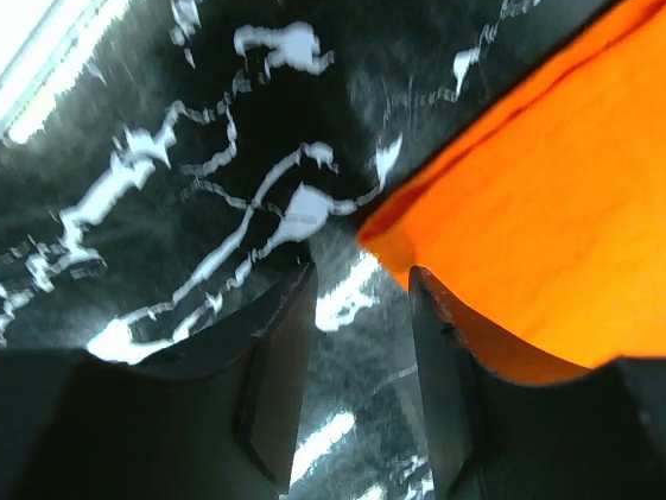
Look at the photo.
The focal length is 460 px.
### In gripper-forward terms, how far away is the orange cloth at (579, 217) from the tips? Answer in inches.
1.1 inches.

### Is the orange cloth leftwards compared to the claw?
Nope.

